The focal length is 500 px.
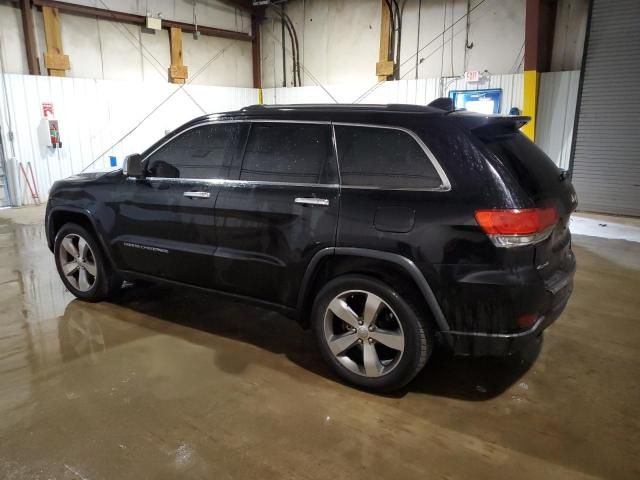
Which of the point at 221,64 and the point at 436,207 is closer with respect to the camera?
the point at 436,207

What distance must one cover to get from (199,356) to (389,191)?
173 centimetres

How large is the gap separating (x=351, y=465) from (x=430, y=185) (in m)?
1.44

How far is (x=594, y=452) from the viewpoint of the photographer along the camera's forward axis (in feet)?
7.78

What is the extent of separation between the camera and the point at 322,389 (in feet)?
9.70

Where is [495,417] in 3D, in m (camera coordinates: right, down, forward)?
(0.94, 0.95, 2.67)

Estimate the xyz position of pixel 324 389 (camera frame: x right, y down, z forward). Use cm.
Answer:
(3, 89, 296)

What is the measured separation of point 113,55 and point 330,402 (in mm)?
10558

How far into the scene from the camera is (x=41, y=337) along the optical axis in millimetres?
3697

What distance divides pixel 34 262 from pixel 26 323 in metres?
2.06

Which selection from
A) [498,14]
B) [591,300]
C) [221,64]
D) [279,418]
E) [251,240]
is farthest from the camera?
[221,64]

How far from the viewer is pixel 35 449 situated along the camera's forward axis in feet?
7.94

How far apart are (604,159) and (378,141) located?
23.1 feet

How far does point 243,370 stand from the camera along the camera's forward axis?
10.5ft

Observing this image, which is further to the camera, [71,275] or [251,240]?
[71,275]

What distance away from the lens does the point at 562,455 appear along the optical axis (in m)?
2.35

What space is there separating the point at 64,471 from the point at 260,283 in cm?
147

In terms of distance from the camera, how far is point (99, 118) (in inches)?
415

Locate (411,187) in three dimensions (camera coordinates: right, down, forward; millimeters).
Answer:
(491, -282, 2668)

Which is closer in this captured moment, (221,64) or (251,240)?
(251,240)

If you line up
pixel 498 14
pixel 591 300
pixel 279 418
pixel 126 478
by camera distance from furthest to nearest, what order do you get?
pixel 498 14 → pixel 591 300 → pixel 279 418 → pixel 126 478

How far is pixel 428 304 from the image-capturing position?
2637 millimetres

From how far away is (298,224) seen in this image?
9.80 feet
